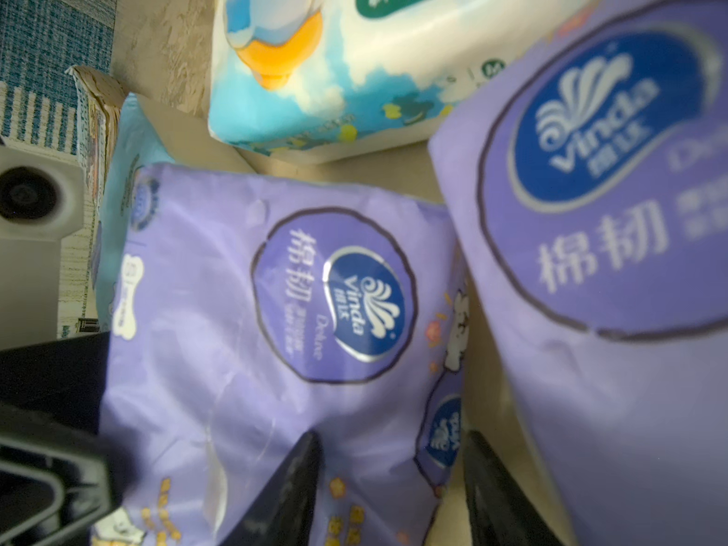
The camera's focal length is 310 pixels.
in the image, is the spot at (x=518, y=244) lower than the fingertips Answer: no
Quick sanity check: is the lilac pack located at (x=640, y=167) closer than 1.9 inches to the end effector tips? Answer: no
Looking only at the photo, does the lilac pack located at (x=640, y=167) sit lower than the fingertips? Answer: no
